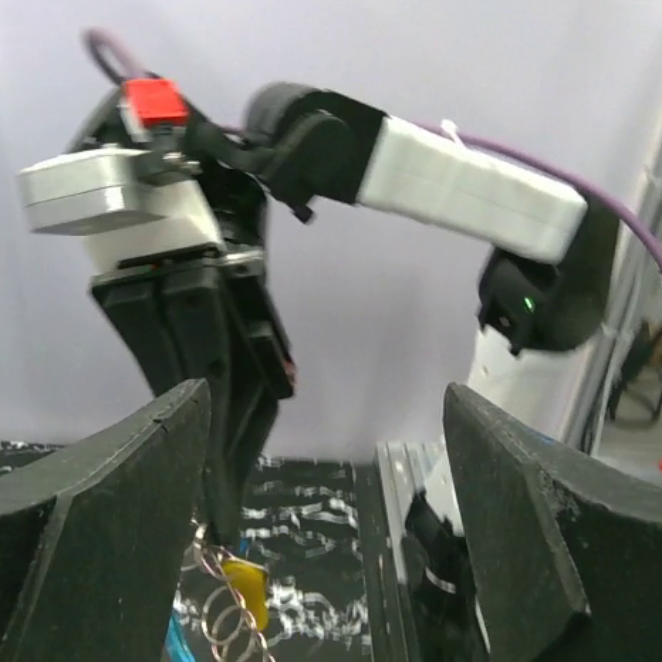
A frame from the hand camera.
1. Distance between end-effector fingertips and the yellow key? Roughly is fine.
Around 6 inches, I'd say.
